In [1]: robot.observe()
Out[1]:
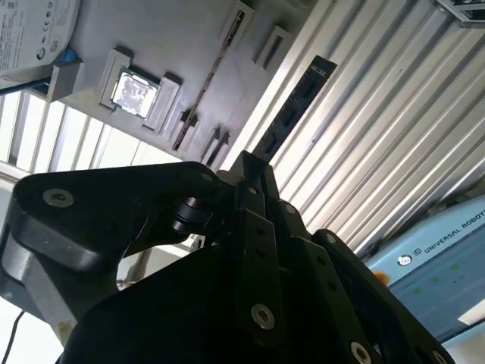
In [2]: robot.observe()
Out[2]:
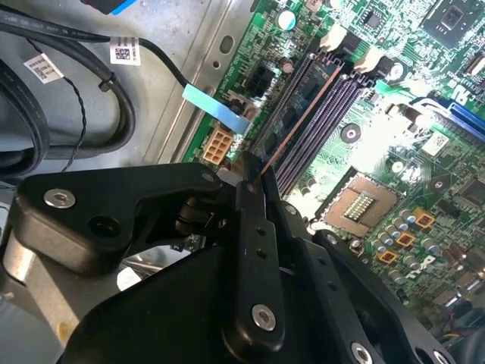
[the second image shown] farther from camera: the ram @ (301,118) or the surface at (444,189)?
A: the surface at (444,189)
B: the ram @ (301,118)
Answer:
A
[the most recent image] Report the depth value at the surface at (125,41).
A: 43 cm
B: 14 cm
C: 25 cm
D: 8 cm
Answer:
B
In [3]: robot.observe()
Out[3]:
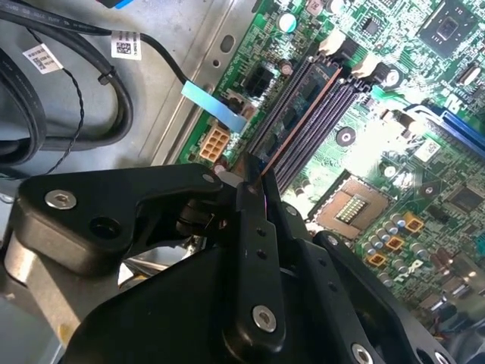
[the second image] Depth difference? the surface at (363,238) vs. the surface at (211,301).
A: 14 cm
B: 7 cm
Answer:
A
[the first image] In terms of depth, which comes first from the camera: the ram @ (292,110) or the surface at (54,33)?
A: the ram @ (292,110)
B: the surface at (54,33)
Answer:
A
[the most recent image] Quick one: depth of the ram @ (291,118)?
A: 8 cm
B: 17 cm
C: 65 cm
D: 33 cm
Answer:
B
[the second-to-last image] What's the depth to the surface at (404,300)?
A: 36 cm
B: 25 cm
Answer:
B
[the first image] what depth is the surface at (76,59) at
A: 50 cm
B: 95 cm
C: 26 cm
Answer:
C
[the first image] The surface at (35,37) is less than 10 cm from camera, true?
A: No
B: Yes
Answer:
A
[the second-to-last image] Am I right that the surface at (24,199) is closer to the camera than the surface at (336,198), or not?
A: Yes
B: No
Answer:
A
